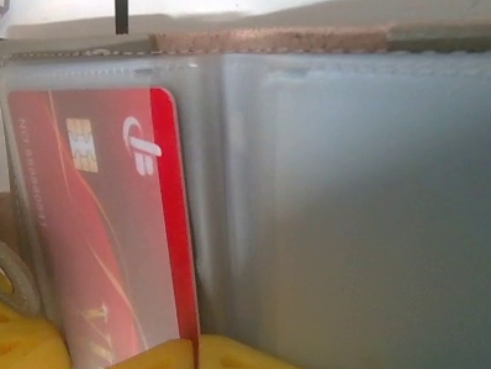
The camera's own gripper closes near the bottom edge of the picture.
Input: Needed: the hand-frame displacement taking the fingertips to the red card. Measure in centimeters. Round it.
Output: Left by 2 centimetres, up by 4 centimetres and forward by 2 centimetres
